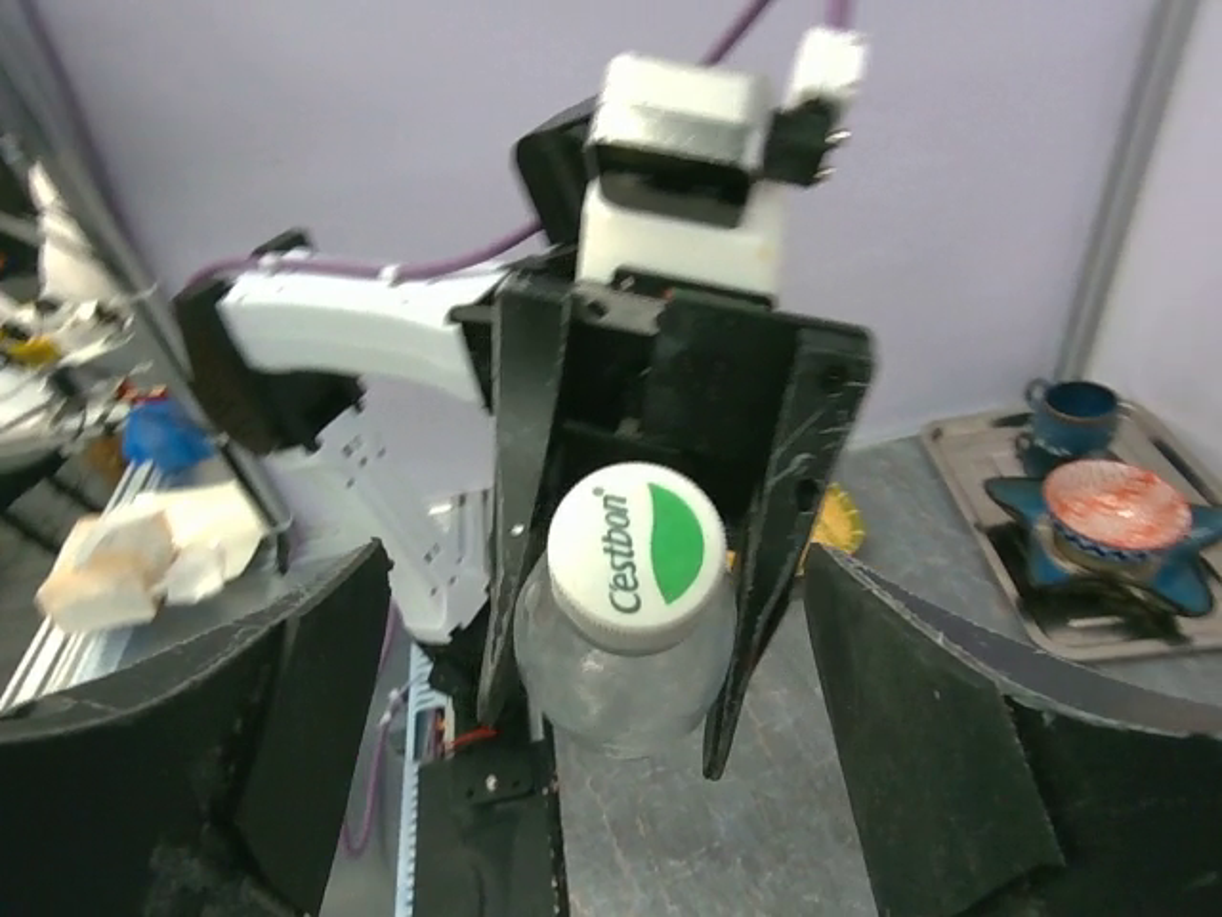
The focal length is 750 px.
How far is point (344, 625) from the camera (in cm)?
12.3
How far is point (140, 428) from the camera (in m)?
1.036
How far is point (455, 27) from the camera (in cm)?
63.4
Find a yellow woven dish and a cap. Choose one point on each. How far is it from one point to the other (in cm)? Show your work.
Yellow woven dish: pixel (837, 524), depth ≈ 78.6 cm
Cap: pixel (638, 533), depth ≈ 13.1 cm
Gap in the image plane ≈ 24.3 cm
Depth gap = 78.6 − 13.1 = 65.5 cm
Straight-line distance = √(gap in the image plane² + depth gap²) = √(24.3² + 65.5²) = 69.9 cm
